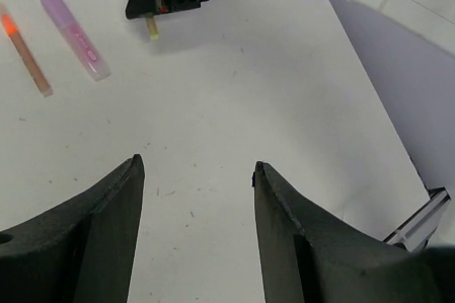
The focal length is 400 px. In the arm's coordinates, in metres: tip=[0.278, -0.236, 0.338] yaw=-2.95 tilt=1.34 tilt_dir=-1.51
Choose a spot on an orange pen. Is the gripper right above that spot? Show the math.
Orange pen: at (1, 12)
Going straight down, the gripper lands at: (55, 251)
Offset right in the picture ≈ -0.106 m
Offset up in the picture ≈ 0.257 m
Picture right, in the arm's axes = (cos(yaw), sin(yaw)) = (cos(-2.95), sin(-2.95)) = (-0.982, -0.190)
Picture up, in the arm's axes = (-sin(yaw), cos(yaw)) = (0.190, -0.982)
Move = offset right × picture right + offset up × picture up = -0.106 × (-0.982, -0.190) + 0.257 × (0.190, -0.982) = (0.153, -0.232) m
Goal = tip + move = (0.278, -0.236) + (0.153, -0.232) = (0.431, -0.468) m
Length of the move = √(0.153² + (-0.232)²) = 0.278 m
Lined up (within 0.02 m)? 0.278 ≥ 0.02, so no
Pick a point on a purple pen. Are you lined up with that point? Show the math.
Purple pen: at (53, 3)
Going straight down, the gripper lands at: (55, 251)
Offset right in the picture ≈ -0.056 m
Offset up in the picture ≈ 0.280 m
Picture right, in the arm's axes = (cos(yaw), sin(yaw)) = (cos(-2.95), sin(-2.95)) = (-0.982, -0.190)
Picture up, in the arm's axes = (-sin(yaw), cos(yaw)) = (0.190, -0.982)
Move = offset right × picture right + offset up × picture up = -0.056 × (-0.982, -0.190) + 0.280 × (0.190, -0.982) = (0.108, -0.264) m
Goal = tip + move = (0.278, -0.236) + (0.108, -0.264) = (0.386, -0.500) m
Length of the move = √(0.108² + (-0.264)²) = 0.285 m
Lined up (within 0.02 m)? 0.285 ≥ 0.02, so no
